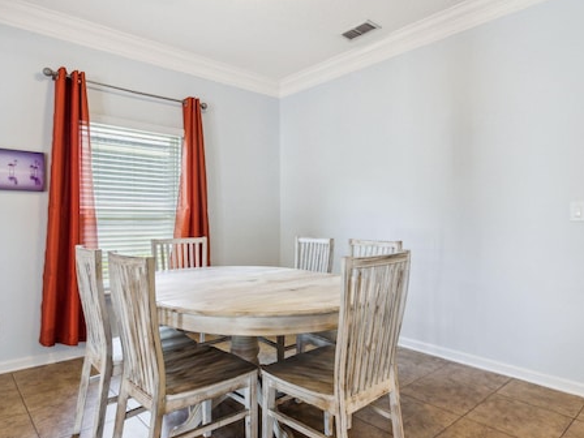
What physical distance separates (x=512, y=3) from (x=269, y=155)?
2613 millimetres

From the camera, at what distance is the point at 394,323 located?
1.54 metres

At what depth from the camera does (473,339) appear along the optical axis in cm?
269

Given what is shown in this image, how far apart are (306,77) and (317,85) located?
0.51ft

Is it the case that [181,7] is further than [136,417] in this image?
Yes

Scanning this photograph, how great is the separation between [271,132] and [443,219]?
7.34 feet

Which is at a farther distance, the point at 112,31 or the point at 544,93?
the point at 112,31

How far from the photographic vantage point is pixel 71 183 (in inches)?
117

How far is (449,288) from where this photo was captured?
112 inches

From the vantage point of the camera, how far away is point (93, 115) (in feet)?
10.4

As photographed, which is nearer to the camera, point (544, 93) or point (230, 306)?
point (230, 306)

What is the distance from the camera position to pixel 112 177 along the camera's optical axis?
3.32m

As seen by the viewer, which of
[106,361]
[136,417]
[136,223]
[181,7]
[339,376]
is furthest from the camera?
[136,223]

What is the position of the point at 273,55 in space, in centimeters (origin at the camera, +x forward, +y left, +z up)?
(359, 16, 151)

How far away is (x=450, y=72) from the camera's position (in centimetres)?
282

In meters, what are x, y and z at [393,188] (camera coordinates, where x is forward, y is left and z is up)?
(3.21, -0.86, 0.26)

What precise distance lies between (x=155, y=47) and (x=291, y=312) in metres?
2.91

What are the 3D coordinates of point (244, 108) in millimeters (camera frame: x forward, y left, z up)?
(4093, 482, 1151)

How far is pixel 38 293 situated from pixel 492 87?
141 inches

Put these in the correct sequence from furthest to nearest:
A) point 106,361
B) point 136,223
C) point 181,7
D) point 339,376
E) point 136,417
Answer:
point 136,223 > point 181,7 > point 136,417 > point 106,361 > point 339,376

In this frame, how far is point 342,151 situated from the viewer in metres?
3.65

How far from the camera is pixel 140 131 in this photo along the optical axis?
3.41 m

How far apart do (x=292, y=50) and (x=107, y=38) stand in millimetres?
1498
